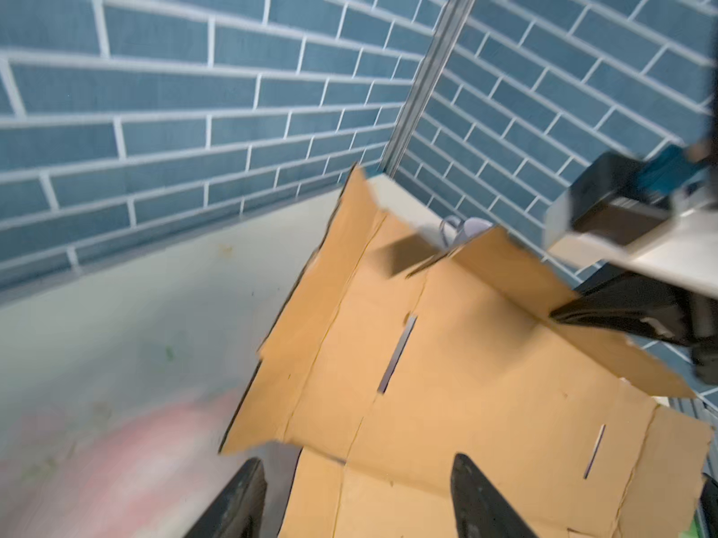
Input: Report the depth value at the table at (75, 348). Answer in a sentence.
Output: In this image, the depth of the table at (75, 348) is roughly 10.2 inches.
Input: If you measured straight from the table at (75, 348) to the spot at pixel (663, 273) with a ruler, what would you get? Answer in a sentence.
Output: From the table at (75, 348) to the spot at pixel (663, 273) it is 16.8 inches.
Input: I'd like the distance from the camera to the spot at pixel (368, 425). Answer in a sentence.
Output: The distance between the lens and the spot at pixel (368, 425) is 8.7 inches.
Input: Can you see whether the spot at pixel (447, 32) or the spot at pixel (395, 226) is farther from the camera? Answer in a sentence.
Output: Of the spot at pixel (447, 32) and the spot at pixel (395, 226), the more remote from the camera is the spot at pixel (447, 32).
